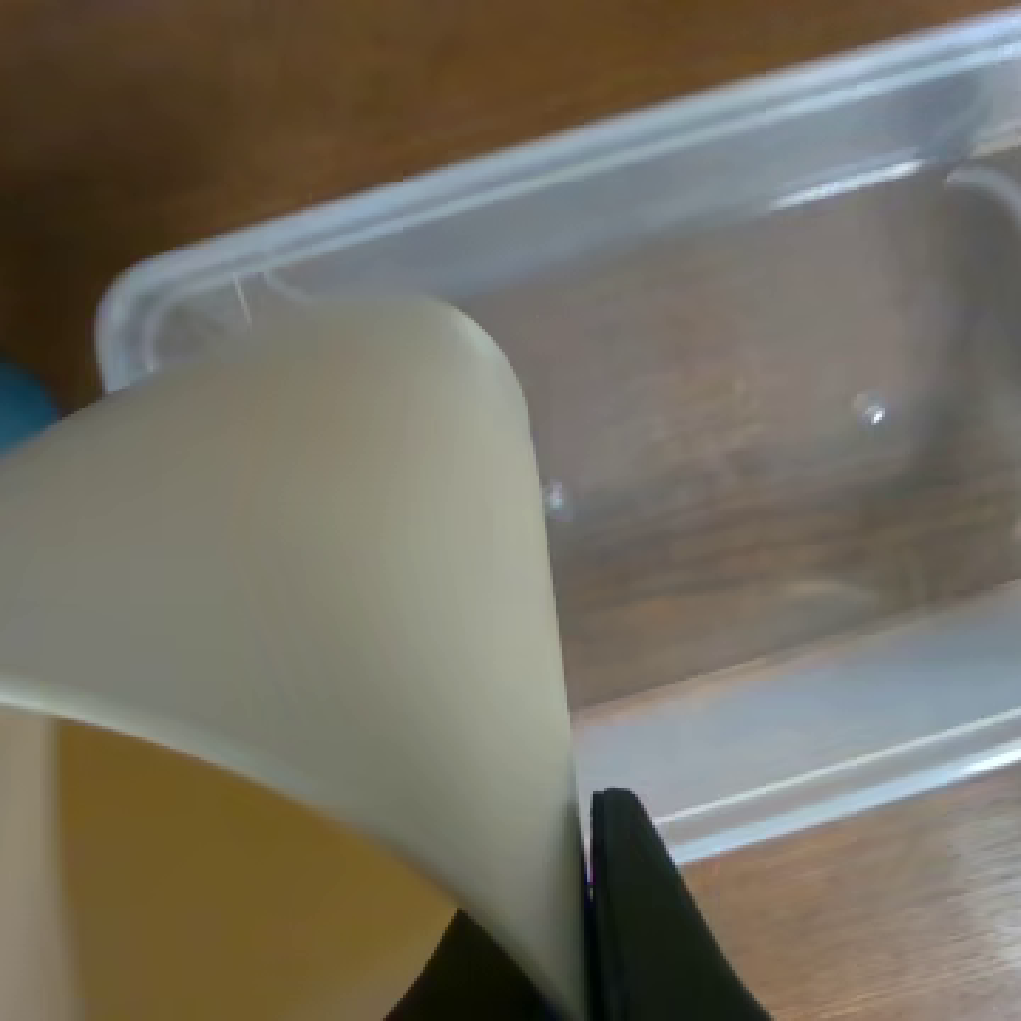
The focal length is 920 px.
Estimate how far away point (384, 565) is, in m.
0.09
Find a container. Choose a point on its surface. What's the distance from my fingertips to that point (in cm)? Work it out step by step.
Where the fingertips would meet: at (578, 838), depth: about 9.5 cm
Container: at (914, 324), depth: about 33.5 cm
Ahead = object depth - fingertip depth = 33.5 - 9.5 = 24.0 cm
Right of the fingertips: about 12.0 cm
Down from the fingertips: about -10.2 cm
Total distance = sqrt(ahead^2 + right^2 + down^2) = sqrt(24.0^2 + 12.0^2 + (-10.2)^2) = 28.7 cm
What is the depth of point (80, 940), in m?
0.11
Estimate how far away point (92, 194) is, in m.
0.32
